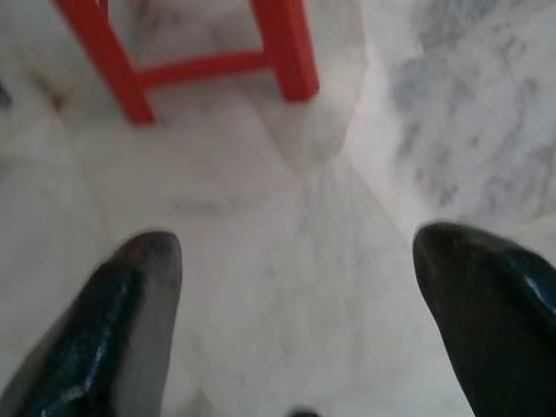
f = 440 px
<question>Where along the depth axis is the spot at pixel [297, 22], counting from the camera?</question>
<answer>59.5 centimeters or so.</answer>
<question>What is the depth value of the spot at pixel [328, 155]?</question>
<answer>Looks like 75.3 centimeters.</answer>
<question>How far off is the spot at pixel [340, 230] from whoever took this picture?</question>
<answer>Its depth is about 71.9 centimeters.</answer>
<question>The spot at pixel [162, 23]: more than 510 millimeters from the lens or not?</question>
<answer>Yes.</answer>
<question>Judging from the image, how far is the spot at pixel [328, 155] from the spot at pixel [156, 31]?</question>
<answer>About 41.9 centimeters, straight-line.</answer>
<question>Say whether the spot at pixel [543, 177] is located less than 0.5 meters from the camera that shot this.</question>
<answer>No.</answer>
